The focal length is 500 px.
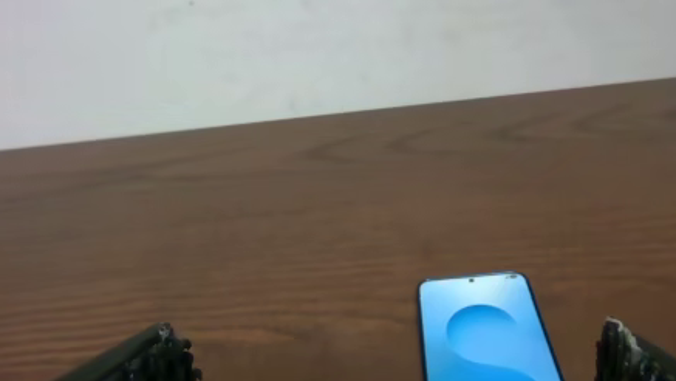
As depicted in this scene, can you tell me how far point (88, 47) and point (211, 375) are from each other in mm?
426

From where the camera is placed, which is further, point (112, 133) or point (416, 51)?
point (112, 133)

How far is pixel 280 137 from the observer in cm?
58.1

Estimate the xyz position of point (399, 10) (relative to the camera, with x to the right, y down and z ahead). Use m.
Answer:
(0.070, -0.202, 0.553)

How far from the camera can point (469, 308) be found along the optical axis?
311 millimetres

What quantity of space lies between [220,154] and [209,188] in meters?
0.071

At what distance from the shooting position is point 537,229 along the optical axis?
37.8 cm

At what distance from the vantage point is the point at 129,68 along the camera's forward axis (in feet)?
1.934

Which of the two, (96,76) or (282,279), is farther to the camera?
(96,76)

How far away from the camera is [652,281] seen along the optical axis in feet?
1.035

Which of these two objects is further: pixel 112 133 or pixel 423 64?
pixel 112 133

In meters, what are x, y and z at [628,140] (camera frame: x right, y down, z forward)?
(0.294, -0.051, 0.476)

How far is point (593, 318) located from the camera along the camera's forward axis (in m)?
0.298

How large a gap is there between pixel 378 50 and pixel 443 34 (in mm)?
77

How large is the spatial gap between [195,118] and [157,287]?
28.4cm

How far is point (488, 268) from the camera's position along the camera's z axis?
34.9 centimetres

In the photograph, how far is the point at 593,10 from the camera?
0.551 m

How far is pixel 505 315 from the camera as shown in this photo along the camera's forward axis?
0.301 meters

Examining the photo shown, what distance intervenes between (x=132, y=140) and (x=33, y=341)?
31.3 cm

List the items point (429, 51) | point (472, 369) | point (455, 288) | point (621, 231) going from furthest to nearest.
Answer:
1. point (429, 51)
2. point (621, 231)
3. point (455, 288)
4. point (472, 369)

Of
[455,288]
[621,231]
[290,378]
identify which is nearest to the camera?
[290,378]

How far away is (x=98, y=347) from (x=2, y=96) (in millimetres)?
405

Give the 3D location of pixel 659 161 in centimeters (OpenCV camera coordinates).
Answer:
(30.0, -2.7, 43.5)
